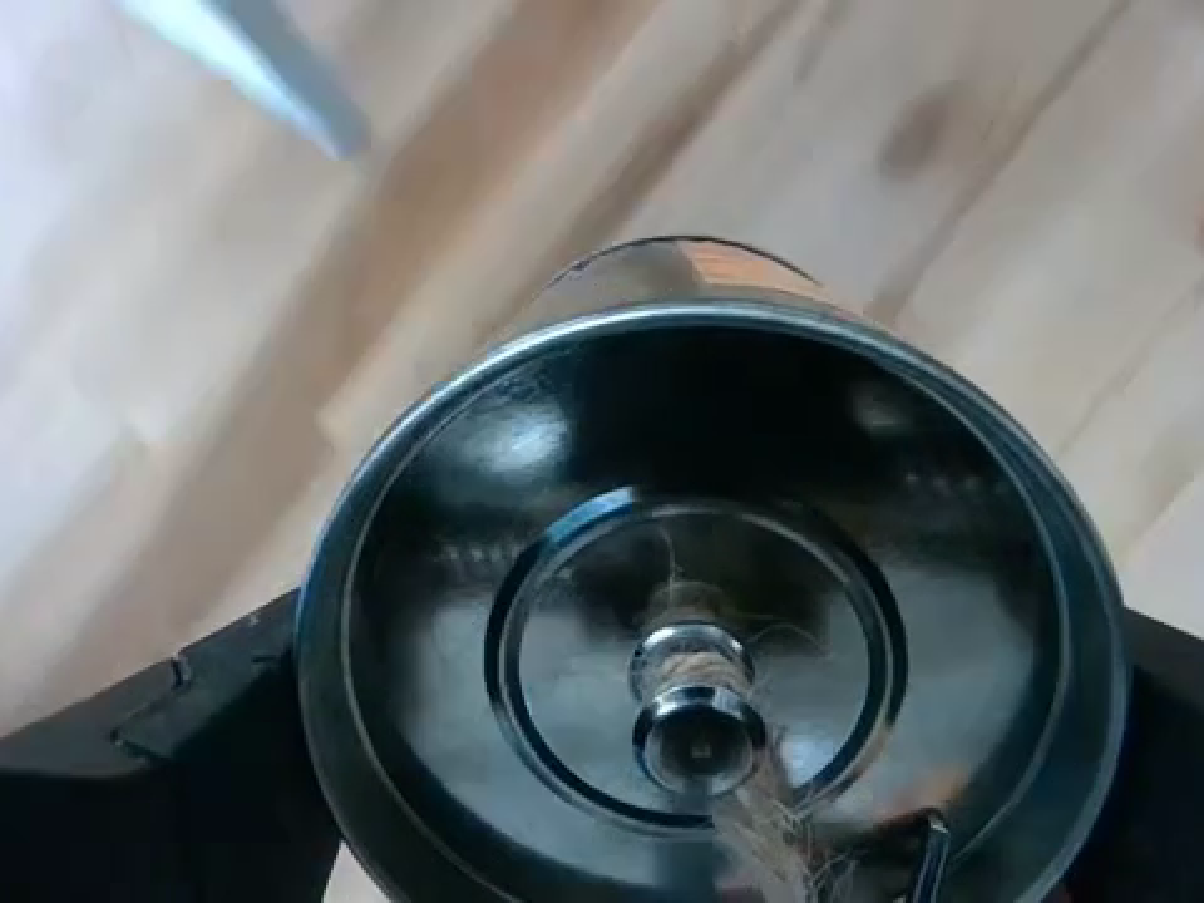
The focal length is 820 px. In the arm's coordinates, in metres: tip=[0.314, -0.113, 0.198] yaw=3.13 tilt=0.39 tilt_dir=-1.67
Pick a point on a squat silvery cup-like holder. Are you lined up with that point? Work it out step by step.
Squat silvery cup-like holder: pixel (706, 603)
Going straight down, the gripper lands at: (672, 599)
Offset right in the picture ≈ -0.002 m
Offset up in the picture ≈ 0.004 m
Picture right, in the arm's axes = (cos(yaw), sin(yaw)) = (cos(3.13), sin(3.13)) = (-1.000, 0.012)
Picture up, in the arm's axes = (-sin(yaw), cos(yaw)) = (-0.012, -1.000)
Move = offset right * picture right + offset up * picture up = -0.002 * (-1.000, 0.012) + 0.004 * (-0.012, -1.000) = (0.002, -0.004) m
Target = tip + move = (0.314, -0.113) + (0.002, -0.004) = (0.316, -0.117) m
Length of the move = sqrt(0.002^2 + (-0.004)^2) = 0.004 m
Lined up (within 0.02 m)? 0.004 < 0.02, so yes
